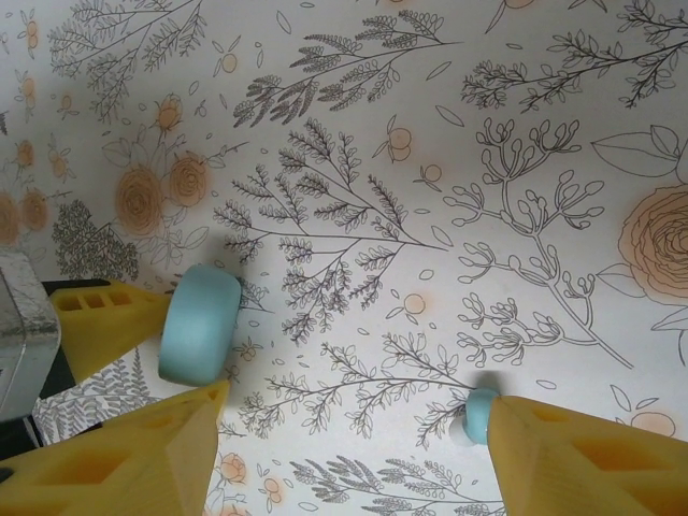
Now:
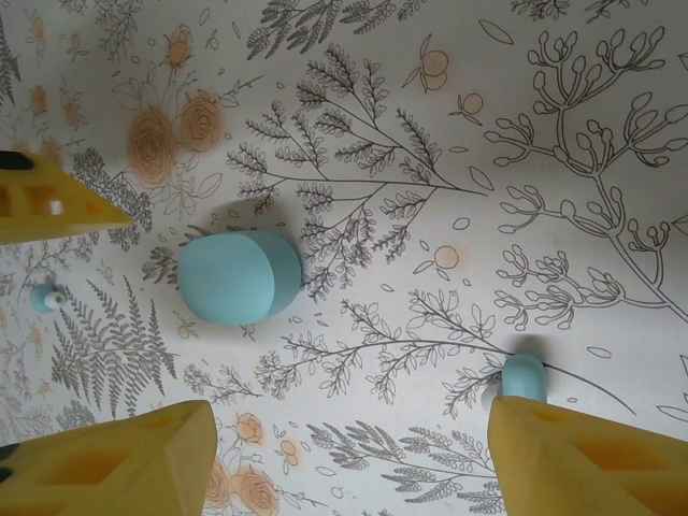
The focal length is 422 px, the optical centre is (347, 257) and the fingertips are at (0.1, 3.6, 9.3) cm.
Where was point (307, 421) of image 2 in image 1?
[290, 459]
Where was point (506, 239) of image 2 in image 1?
[465, 288]
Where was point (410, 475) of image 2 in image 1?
[387, 505]
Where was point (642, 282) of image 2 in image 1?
[576, 323]
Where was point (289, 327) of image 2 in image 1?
[273, 369]
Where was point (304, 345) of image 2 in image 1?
[287, 386]
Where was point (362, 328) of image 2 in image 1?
[341, 368]
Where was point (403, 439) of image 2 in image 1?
[381, 470]
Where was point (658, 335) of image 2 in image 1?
[592, 369]
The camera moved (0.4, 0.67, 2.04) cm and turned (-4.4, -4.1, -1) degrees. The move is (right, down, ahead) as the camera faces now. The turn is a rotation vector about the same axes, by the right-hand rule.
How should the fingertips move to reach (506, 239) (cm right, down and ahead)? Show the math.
In image 1: (465, 288)
Lens distortion: small
Without the rotation = (465, 288) rotated by (4.4, 4.1, 1) degrees = (498, 258)
Disparity in y = 258 − 239 = 19 px
Pixels from centre = 258 − 257 = 1 px
Depth = (focal length × move down − pixels from centre × move ahead) / disparity = (422 × 0.67 − 1 × 2.04) / 19 = (282.74 − 2.04) / 19 = 280.7 / 19 = 14.8 cm
Right of the camera = (x − centre x) × depth / focal length = (506 − 347) × 14.8 / 422 = 5.6 cm
Down from the camera = (y − centre y) × depth / focal length = (239 − 257) × 14.8 / 422 = -0.6 cm
From the fingertips = (right, down, depth) − fingertips = (5.6, -0.6, 14.8) − (0.1, 3.6, 9.3) = (5.5, -4.2, 5.5) cm
Would closing now pinch that exact spot? no
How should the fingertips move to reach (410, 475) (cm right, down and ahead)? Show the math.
In image 1: (387, 505)
Lens distortion: small
Without the rotation = (387, 505) rotated by (4.4, 4.1, 1) degrees = (412, 466)
Disparity in y = 466 − 475 = -9 px, too small to triangulate
Estimated depth ≈ 18.0 cm
Right of the camera = (x − centre x) × depth / focal length = (410 − 347) × 18.0 / 422 = 2.7 cm
Down from the camera = (y − centre y) × depth / focal length = (475 − 257) × 18.0 / 422 = 9.3 cm
From the fingertips = (right, down, depth) − fingertips = (2.7, 9.3, 18.0) − (0.1, 3.6, 9.3) = (2.6, 5.7, 8.7) cm
Would closing now pinch that exact spot? no
